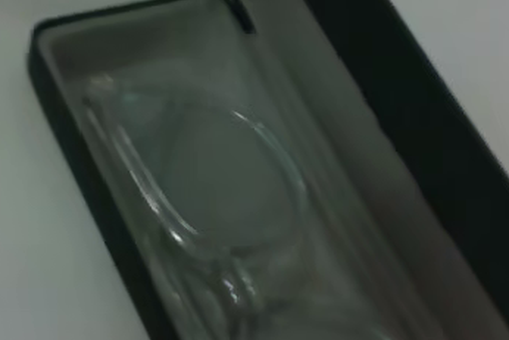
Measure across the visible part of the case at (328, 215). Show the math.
True size ≈ 8.6 cm
Endpoints: (149, 331), (469, 124)
Size in the image = sqrt((469 - 149)^2 + (331 - 124)^2) = 381 px
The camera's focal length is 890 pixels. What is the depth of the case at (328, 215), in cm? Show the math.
Depth = focal length * true size / size in the image = 890 * 8.6 / 381 = 20.1 cm
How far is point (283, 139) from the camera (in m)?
0.24
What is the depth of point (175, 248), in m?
0.21
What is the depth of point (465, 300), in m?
0.18
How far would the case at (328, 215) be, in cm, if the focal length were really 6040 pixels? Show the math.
Depth = focal length * true size / size in the image = 6040 * 8.6 / 381 = 136.3 cm
